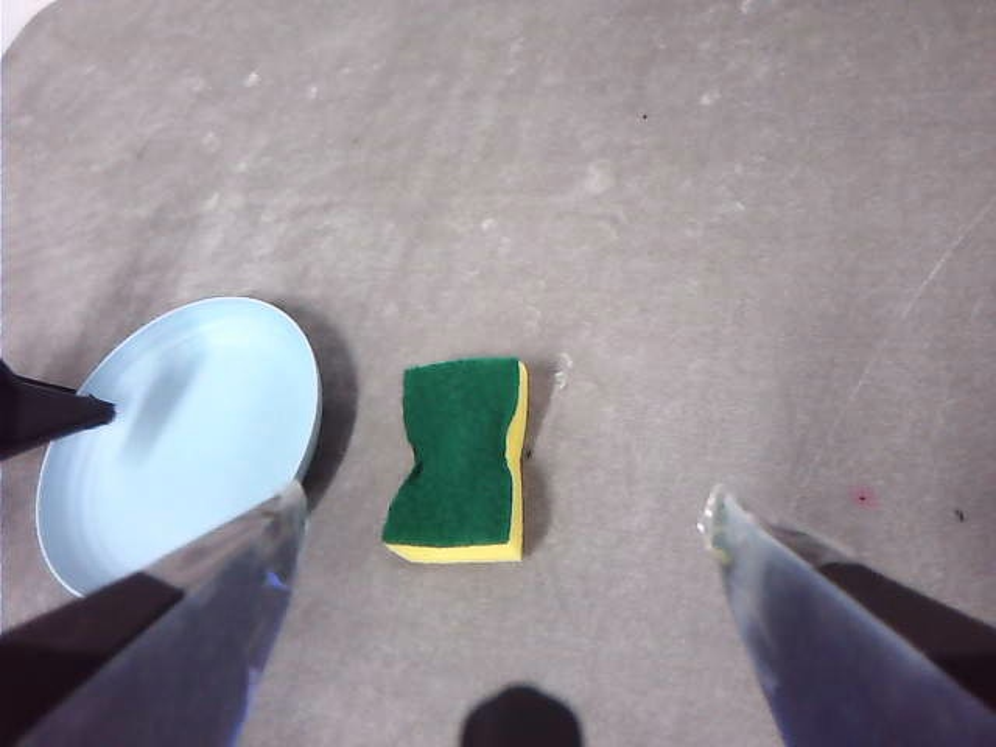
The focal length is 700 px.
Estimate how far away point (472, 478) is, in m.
0.342
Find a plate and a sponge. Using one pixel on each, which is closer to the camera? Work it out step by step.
Plate: at (212, 388), depth ≈ 46.7 cm
Sponge: at (455, 512), depth ≈ 33.7 cm
Compare the depths: 33.7 < 46.7
Closer to the camera: sponge
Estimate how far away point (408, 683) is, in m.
0.341
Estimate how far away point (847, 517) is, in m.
0.312
